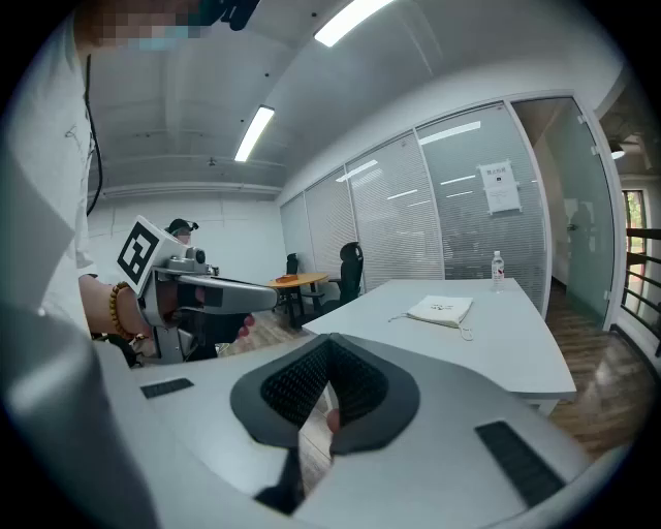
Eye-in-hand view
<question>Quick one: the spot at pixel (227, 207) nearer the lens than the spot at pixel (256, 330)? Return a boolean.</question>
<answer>False</answer>
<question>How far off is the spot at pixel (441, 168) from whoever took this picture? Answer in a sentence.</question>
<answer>The distance from the camera to the spot at pixel (441, 168) comes out to 131 cm.</answer>
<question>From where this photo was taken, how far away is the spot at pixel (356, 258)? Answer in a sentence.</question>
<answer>The estimated depth of the spot at pixel (356, 258) from the camera is 149 cm.</answer>
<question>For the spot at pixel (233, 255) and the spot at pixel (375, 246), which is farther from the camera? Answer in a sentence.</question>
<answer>Seen from the camera, of the spot at pixel (233, 255) and the spot at pixel (375, 246) the further one is the spot at pixel (233, 255).</answer>
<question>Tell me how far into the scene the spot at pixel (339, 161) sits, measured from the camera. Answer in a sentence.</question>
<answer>The distance from the camera to the spot at pixel (339, 161) is 225 cm.</answer>
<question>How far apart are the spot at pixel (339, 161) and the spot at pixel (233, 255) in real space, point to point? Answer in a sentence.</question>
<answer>Taking depth into account, the spot at pixel (339, 161) and the spot at pixel (233, 255) are 291 cm apart.</answer>
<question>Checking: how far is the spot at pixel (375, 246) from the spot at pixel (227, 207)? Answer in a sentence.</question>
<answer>The spot at pixel (375, 246) and the spot at pixel (227, 207) are 337 cm apart.</answer>
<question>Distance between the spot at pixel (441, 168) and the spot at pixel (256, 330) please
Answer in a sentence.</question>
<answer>The spot at pixel (441, 168) and the spot at pixel (256, 330) are 339 cm apart.</answer>
